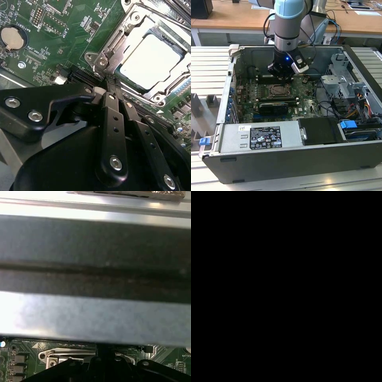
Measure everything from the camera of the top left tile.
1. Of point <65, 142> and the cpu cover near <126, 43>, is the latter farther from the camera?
yes
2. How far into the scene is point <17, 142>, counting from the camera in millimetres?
68 mm
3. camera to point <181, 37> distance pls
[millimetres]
131 mm
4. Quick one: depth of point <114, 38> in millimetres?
133 mm
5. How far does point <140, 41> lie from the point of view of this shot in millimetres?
130 mm
